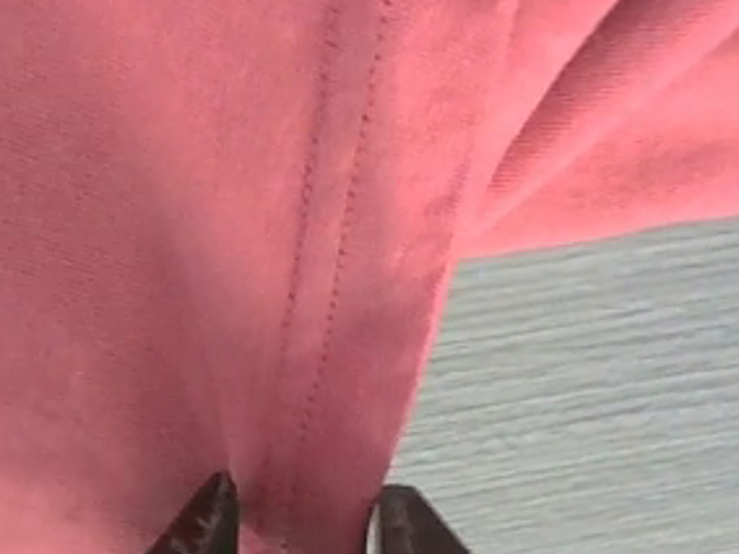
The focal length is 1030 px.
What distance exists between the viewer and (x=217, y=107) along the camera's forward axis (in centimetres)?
13.5

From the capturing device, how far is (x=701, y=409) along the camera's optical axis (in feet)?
0.730

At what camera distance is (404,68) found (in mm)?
130

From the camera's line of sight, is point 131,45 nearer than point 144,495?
Yes

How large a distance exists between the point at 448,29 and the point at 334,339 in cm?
4.4

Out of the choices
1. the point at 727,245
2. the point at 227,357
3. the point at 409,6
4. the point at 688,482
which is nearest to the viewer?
the point at 409,6

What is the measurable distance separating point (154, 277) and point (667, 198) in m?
0.083

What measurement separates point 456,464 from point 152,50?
4.63 inches

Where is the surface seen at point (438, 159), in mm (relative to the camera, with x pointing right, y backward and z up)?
(9, -136, 15)

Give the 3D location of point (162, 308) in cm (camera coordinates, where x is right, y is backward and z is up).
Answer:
(-3.1, -15.1, -0.5)

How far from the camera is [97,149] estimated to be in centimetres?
13.9

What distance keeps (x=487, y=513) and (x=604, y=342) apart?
0.159 feet

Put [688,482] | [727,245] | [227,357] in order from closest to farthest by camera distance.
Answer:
[227,357]
[727,245]
[688,482]

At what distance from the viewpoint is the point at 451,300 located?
0.633 feet

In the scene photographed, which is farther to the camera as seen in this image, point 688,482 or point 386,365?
point 688,482

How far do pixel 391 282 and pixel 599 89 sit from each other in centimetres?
3.9

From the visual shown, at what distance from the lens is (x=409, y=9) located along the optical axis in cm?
12.7

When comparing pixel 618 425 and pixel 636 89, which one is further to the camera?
pixel 618 425

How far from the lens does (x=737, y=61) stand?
150 mm

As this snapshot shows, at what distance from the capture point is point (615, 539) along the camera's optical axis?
0.239 meters

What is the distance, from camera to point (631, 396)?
0.216 metres

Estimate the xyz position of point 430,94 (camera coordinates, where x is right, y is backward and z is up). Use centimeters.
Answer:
(0.8, -13.2, 2.3)
